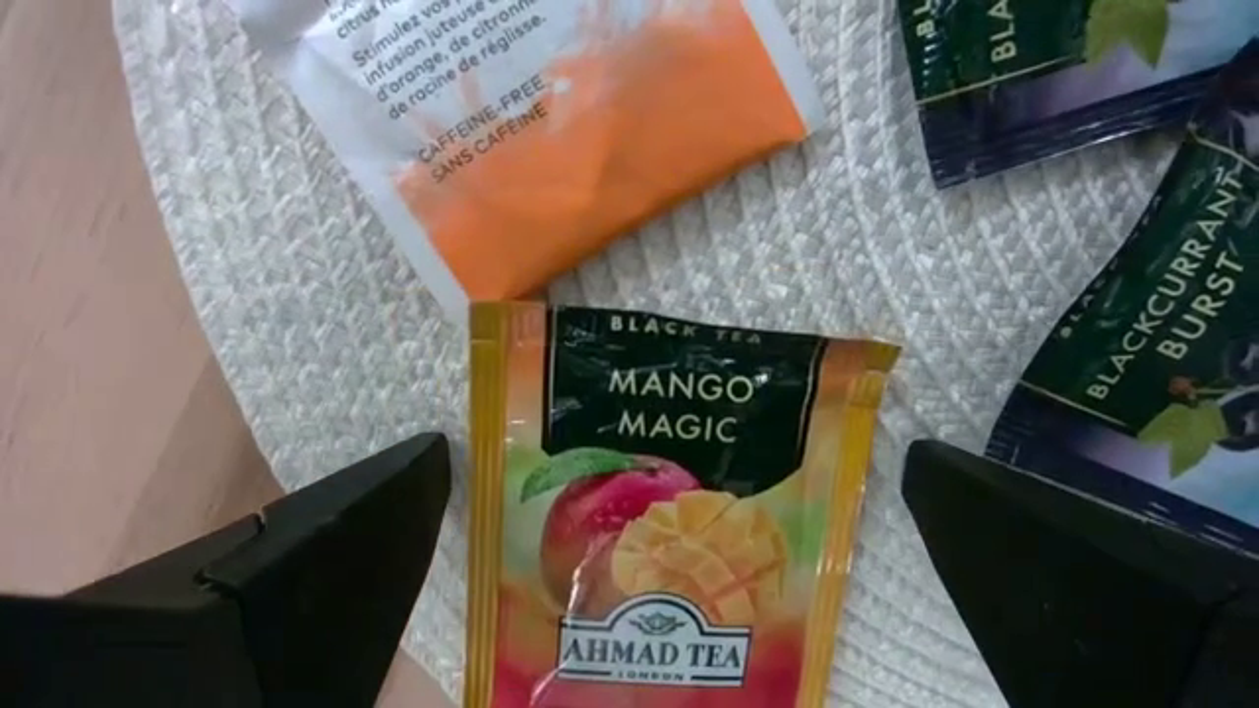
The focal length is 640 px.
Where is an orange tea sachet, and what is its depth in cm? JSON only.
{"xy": [675, 433], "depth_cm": 9.8}
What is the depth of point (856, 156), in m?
0.089
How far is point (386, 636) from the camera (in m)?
0.086
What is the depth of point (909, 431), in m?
0.100
